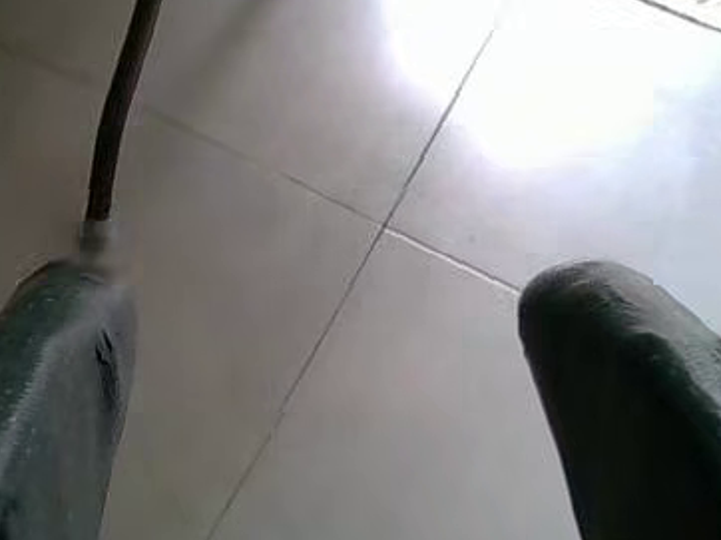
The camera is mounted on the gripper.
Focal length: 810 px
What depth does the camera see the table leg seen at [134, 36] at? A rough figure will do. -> 67 cm
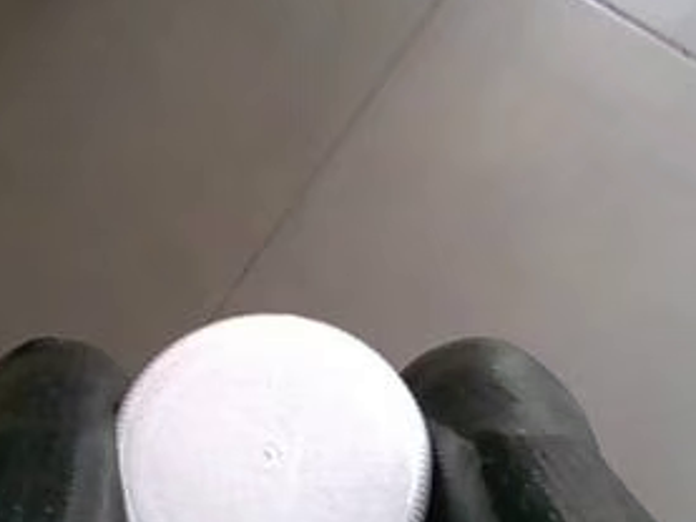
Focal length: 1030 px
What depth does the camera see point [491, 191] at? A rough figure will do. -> 71 cm
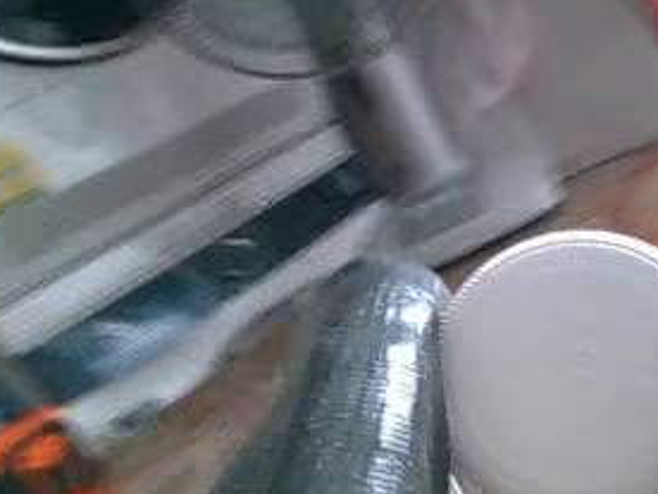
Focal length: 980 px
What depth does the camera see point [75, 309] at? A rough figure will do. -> 115 cm
